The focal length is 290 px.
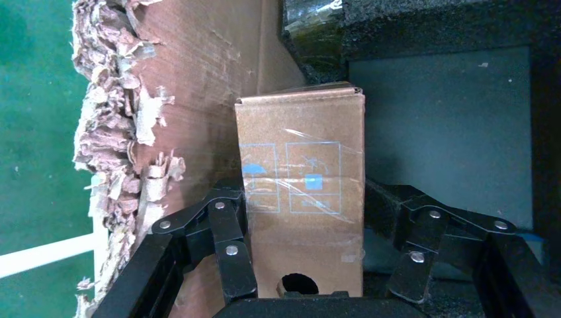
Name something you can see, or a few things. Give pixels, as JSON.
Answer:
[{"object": "taped box", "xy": [302, 166]}]

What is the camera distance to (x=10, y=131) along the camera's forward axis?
362mm

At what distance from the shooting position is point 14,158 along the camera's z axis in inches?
14.50
